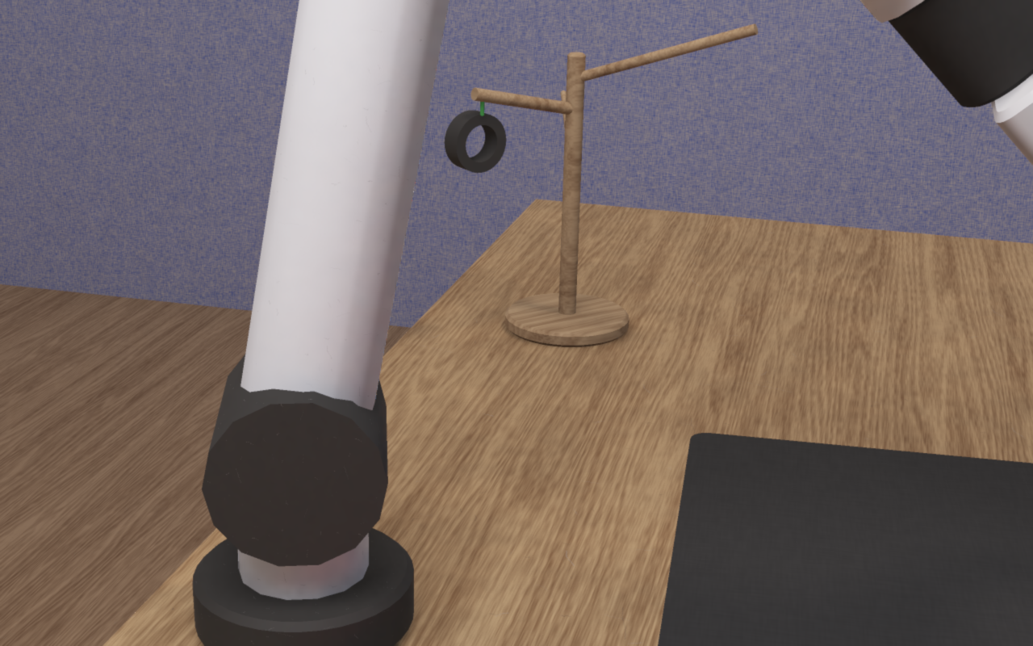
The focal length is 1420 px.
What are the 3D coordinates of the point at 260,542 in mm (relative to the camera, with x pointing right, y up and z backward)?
(-137, -117, -758)

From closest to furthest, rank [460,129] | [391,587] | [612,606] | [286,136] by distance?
[286,136], [391,587], [612,606], [460,129]

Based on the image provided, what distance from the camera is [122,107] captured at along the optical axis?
3.97 m

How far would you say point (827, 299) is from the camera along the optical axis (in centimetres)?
140.5

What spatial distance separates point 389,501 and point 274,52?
3007mm

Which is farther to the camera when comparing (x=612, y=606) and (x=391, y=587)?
(x=612, y=606)

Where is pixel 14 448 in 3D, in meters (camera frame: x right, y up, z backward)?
(-1.130, -0.282, -3.191)

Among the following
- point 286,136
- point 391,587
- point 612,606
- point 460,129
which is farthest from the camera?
point 460,129

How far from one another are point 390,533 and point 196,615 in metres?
0.17

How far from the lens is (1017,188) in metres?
3.48

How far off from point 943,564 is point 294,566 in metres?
0.42

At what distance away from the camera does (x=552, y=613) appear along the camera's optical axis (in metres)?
0.85

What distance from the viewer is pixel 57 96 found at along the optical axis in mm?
4005

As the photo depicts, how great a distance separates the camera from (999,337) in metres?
1.31

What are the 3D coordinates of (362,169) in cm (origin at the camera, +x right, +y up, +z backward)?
(-7.7, 7.7, -71.1)

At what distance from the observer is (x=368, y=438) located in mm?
743

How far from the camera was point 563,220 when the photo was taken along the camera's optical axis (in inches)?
50.28

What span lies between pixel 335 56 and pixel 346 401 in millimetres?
183

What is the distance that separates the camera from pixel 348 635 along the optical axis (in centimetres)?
77.7

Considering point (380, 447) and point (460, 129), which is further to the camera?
point (460, 129)

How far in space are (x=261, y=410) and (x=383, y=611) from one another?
141 millimetres

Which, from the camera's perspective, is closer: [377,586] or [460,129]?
[377,586]

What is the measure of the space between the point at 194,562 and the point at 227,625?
0.419 ft
